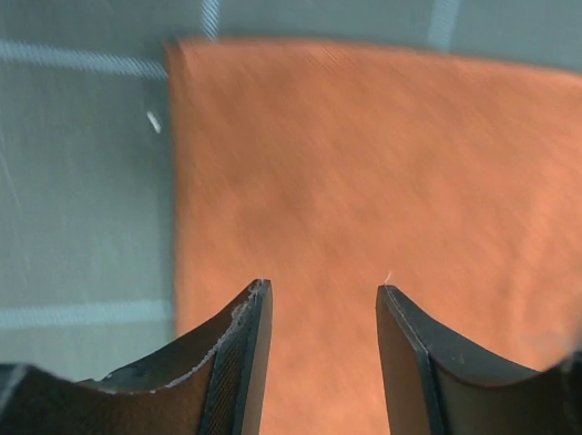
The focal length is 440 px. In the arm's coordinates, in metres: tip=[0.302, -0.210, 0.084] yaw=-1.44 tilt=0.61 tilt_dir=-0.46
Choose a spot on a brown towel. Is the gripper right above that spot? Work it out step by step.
Brown towel: at (471, 183)
Where the gripper would land: (274, 231)
Gap right in the image ≈ 0.111 m
Gap up in the image ≈ 0.014 m
Image right, in the arm's axes = (cos(yaw), sin(yaw)) = (cos(-1.44), sin(-1.44)) = (0.130, -0.991)
Image up, in the arm's axes = (-sin(yaw), cos(yaw)) = (0.991, 0.130)
Move = gap right × image right + gap up × image up = 0.111 × (0.130, -0.991) + 0.014 × (0.991, 0.130) = (0.028, -0.108) m
Goal = tip + move = (0.302, -0.210) + (0.028, -0.108) = (0.330, -0.318) m
Distance to move = √(0.028² + (-0.108)²) = 0.112 m
Lined up (within 0.02 m)? 0.112 ≥ 0.02, so no
